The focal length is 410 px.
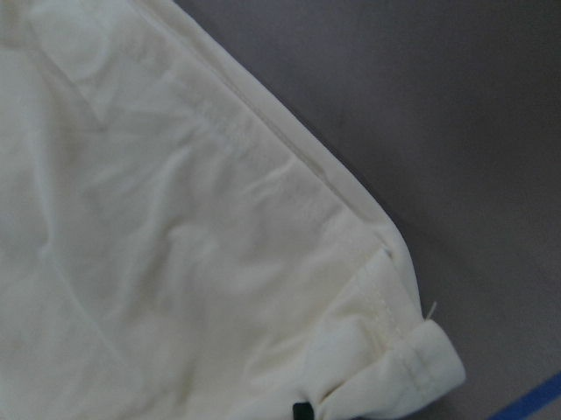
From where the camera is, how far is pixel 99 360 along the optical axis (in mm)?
234

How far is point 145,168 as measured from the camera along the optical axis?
0.237m

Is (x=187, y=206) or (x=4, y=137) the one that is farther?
(x=4, y=137)

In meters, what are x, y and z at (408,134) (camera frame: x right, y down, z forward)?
(0.067, -0.039, 0.214)

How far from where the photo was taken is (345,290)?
192mm

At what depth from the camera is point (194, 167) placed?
0.761 ft

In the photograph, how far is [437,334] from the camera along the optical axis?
6.41 inches

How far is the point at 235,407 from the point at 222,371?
0.021 metres

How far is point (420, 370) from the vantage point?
161mm

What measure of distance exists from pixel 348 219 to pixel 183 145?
103 mm

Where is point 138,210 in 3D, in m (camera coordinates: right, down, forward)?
(-0.084, 0.001, 0.237)

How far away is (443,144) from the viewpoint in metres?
0.212

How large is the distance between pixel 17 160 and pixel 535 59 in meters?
0.298

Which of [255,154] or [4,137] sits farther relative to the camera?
[4,137]

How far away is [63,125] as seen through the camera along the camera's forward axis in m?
0.245

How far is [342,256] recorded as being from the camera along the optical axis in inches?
8.16

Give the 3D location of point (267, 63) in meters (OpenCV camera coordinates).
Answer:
(-0.008, -0.081, 0.226)

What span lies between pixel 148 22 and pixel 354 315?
0.199 m

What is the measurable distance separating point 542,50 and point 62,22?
0.890ft

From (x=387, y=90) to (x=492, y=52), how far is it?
55 millimetres

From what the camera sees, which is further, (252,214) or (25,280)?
(25,280)
